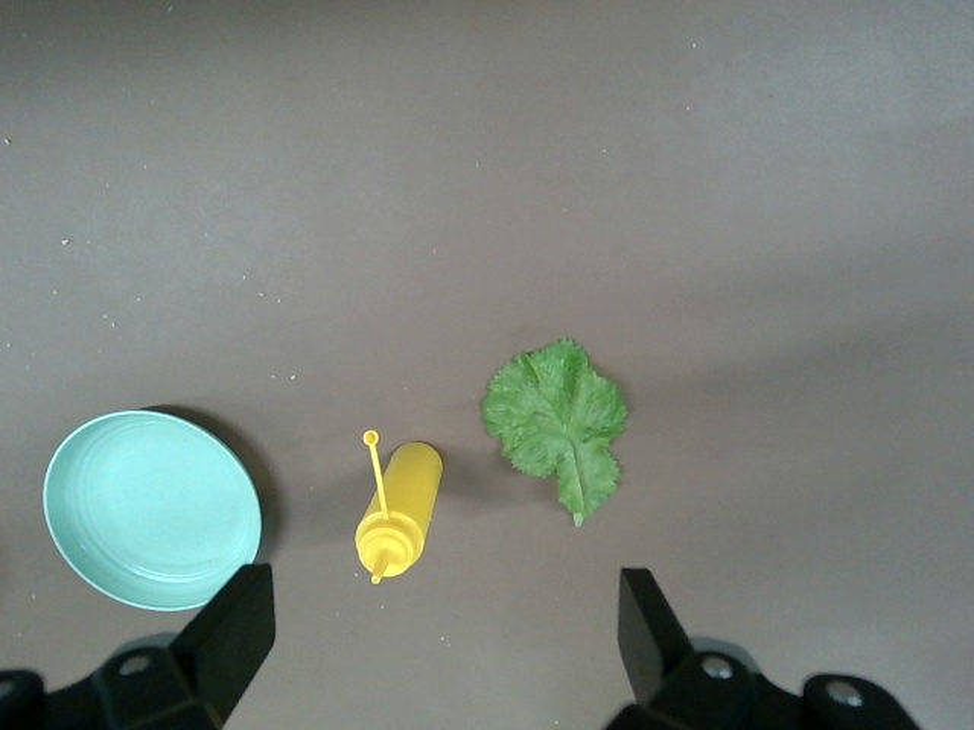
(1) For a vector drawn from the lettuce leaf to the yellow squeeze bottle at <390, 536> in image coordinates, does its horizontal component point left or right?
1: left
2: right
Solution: 1: left
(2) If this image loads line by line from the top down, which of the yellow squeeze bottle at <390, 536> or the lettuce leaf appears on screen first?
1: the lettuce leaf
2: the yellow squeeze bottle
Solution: 1: the lettuce leaf
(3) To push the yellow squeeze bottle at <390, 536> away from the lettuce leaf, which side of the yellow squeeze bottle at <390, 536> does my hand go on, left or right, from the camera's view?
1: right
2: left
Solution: 1: right
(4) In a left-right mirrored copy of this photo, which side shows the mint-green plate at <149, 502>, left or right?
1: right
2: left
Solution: 1: right
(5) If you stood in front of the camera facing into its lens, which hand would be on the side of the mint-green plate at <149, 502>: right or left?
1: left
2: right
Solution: 2: right
